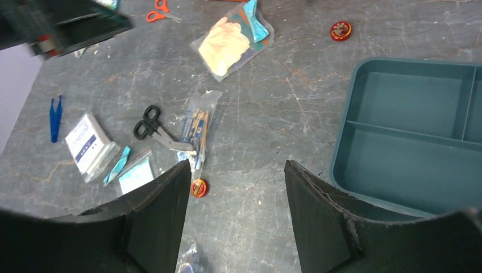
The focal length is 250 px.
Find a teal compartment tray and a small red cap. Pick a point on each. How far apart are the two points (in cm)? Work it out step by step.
Teal compartment tray: at (407, 164), depth ≈ 26.0 cm
Small red cap: at (340, 32), depth ≈ 31.5 cm
Gap across the image ≈ 17.1 cm
Depth gap = 31.5 − 26.0 = 5.5 cm
Total distance = √(gap across the image² + depth gap²) = √(17.1² + 5.5²) = 18.0 cm
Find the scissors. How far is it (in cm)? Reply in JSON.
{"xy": [149, 124], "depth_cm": 40.4}
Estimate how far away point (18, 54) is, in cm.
60.9
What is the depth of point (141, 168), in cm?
39.5
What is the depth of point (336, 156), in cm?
26.3
